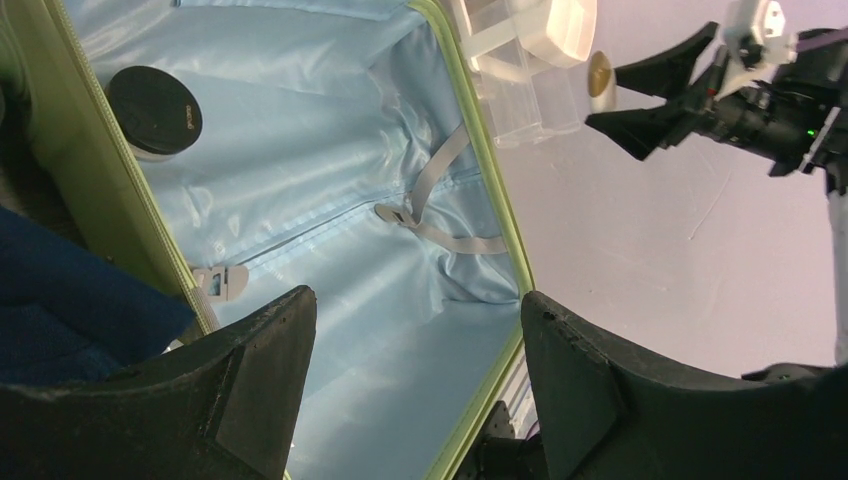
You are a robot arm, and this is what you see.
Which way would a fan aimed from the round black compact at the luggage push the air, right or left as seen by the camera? right
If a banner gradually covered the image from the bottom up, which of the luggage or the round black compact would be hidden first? the luggage
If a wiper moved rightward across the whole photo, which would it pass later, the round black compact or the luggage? the luggage
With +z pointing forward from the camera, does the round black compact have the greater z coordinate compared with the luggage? no
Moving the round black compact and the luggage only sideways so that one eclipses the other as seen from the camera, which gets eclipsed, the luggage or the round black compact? the luggage
